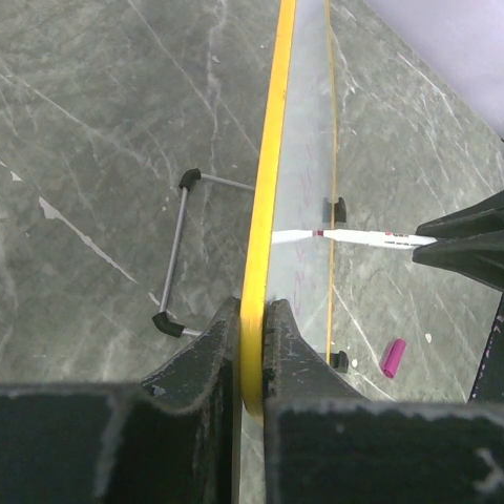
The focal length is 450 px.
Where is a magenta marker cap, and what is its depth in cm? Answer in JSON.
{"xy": [398, 345], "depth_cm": 45.7}
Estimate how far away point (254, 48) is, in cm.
54.0
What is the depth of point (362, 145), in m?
0.563
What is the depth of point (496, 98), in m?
0.760
